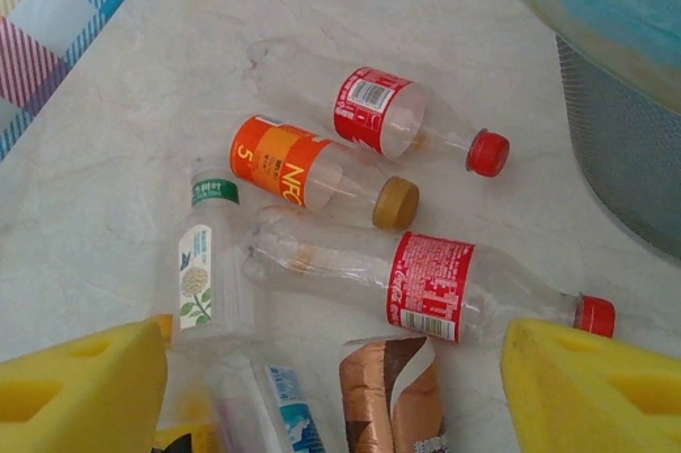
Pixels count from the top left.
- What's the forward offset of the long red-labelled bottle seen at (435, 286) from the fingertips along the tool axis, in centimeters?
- 18 centimeters
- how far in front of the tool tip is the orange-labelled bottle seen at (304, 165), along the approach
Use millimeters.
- 274 millimeters
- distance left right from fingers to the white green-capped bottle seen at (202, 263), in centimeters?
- left by 9 centimeters
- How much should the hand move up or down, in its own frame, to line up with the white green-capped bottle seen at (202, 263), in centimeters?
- down by 17 centimeters
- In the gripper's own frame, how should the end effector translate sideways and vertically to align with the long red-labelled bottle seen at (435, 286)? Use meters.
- right by 0.07 meters and down by 0.14 meters
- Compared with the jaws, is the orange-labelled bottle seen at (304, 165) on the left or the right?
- left
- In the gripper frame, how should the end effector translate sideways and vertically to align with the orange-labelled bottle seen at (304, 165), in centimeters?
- left by 2 centimeters and down by 11 centimeters
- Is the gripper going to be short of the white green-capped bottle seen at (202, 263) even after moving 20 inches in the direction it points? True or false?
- false
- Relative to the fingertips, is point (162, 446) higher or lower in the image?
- lower
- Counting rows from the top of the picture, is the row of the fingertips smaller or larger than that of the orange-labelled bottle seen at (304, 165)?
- larger
